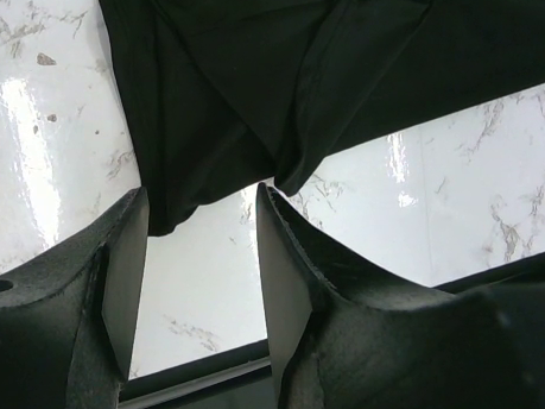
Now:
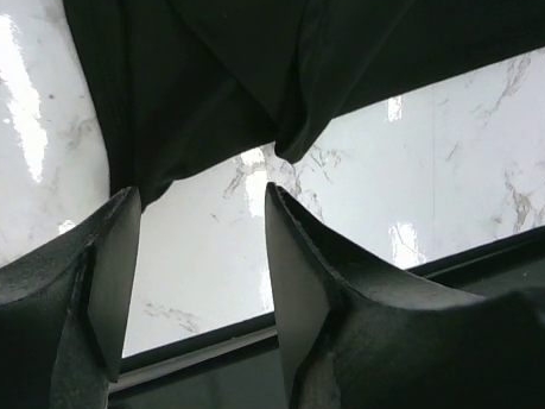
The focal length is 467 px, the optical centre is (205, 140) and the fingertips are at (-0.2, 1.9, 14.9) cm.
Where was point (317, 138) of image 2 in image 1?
[313, 172]
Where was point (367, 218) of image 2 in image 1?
[370, 245]
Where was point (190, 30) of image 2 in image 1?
[209, 79]
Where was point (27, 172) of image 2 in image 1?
[73, 197]
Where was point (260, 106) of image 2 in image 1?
[262, 144]
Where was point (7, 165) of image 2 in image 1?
[57, 191]
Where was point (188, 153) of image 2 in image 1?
[209, 182]
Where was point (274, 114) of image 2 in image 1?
[274, 152]
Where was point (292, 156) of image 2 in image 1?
[290, 187]
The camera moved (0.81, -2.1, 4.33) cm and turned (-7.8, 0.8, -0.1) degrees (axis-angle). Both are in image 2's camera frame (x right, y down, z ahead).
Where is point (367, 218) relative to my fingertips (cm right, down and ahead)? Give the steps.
Same point in image 1: (370, 245)
Lens distortion: small
With the camera's turn undone = (370, 245) rotated by (7.8, -0.8, 0.1) degrees = (359, 180)
Parallax in y = 180 - 218 = -38 px
Pixels from centre = 180 - 140 = 40 px
Depth = (focal length * move down - pixels from centre * move ahead) / parallax = (467 * (-2.1) - 40 * 4.33) / (-38) = (-980.7 - 173.2) / (-38) = -1153.9 / (-38) = 30.4 cm
Right of the camera = (x - centre x) * depth / focal length = (367 - 205) * 30.4 / 467 = 10.5 cm
Down from the camera = (y - centre y) * depth / focal length = (218 - 140) * 30.4 / 467 = 5.1 cm
Offset = (right, down, depth) - fingertips = (10.5, 5.1, 30.4) - (-0.2, 1.9, 14.9) = (10.7, 3.2, 15.5) cm
Between the fingers? no
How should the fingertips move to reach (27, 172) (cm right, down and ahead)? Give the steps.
Same point in image 1: (73, 197)
Lens distortion: small
With the camera's turn undone = (73, 197) rotated by (7.8, -0.8, 0.1) degrees = (67, 133)
Parallax in x = 67 - 27 = 40 px
Pixels from centre = 67 - 205 = -138 px
Depth = (focal length * move right - pixels from centre * move ahead) / parallax = (467 * 0.81 - (-138) * 4.33) / 40 = (378.27 - (-597.54)) / 40 = 975.81 / 40 = 24.4 cm
Right of the camera = (x - centre x) * depth / focal length = (27 - 205) * 24.4 / 467 = -9.3 cm
Down from the camera = (y - centre y) * depth / focal length = (172 - 140) * 24.4 / 467 = 1.7 cm
Offset = (right, down, depth) - fingertips = (-9.3, 1.7, 24.4) - (-0.2, 1.9, 14.9) = (-9.1, -0.2, 9.5) cm
Between the fingers? no
